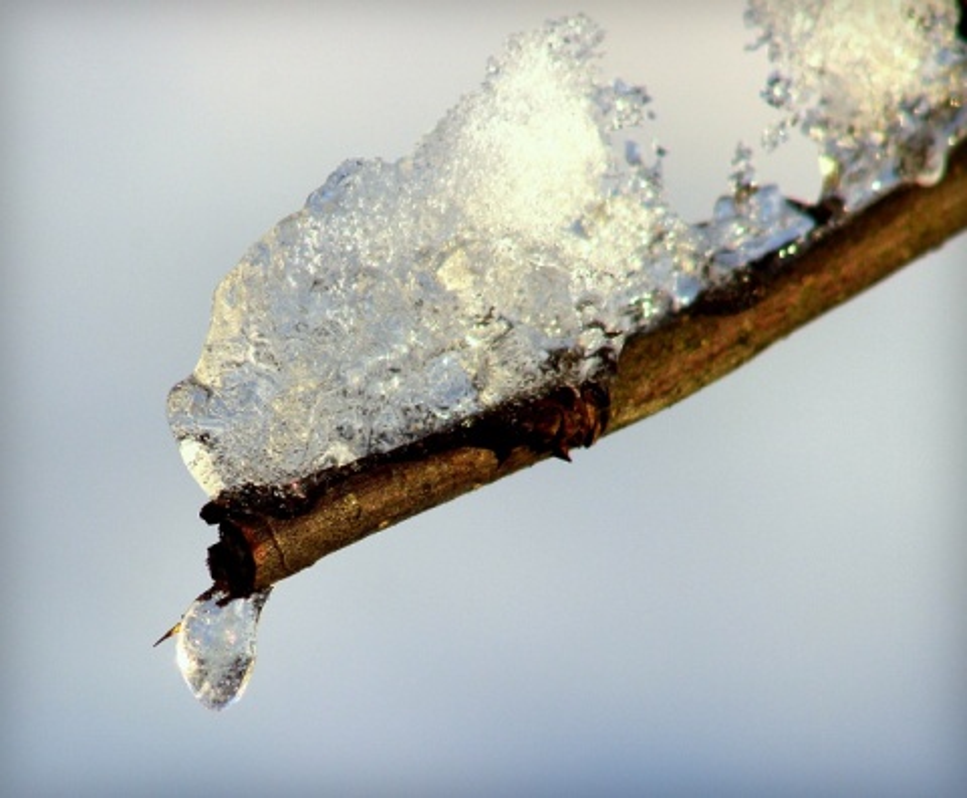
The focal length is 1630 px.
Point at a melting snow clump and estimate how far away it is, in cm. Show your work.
Location: (444, 275)
Edge pixels: (182, 452), (645, 113)
Span in pixels = sqrt((645 - 182)^2 + (452 - 113)^2) = 574 px
Physical span ≈ 2.6 cm
Distance = focal length * physical span / span in pixels = 1630 * 2.6 / 574 = 7.4 cm
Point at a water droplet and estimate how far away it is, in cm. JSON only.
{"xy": [218, 645], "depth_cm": 7.4}
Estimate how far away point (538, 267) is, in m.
0.07
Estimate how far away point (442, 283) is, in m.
0.07
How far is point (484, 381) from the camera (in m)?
0.07
